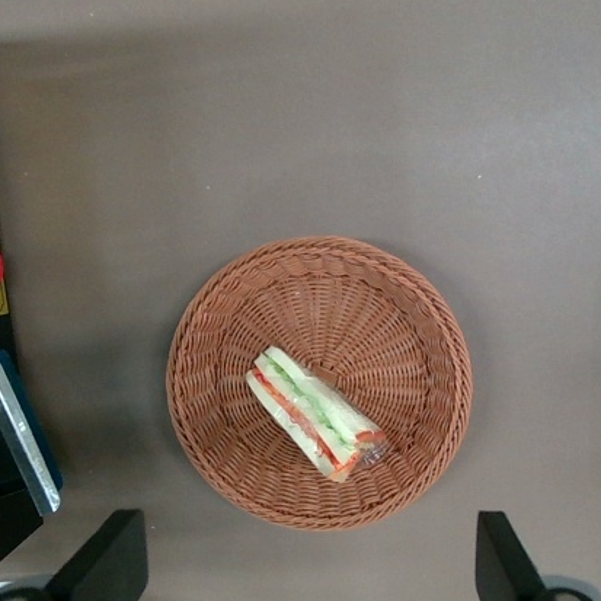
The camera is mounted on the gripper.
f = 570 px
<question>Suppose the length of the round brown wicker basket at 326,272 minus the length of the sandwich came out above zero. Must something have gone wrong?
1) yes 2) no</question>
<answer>2) no</answer>
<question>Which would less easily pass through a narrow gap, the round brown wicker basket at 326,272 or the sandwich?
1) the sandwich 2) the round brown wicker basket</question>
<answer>2) the round brown wicker basket</answer>
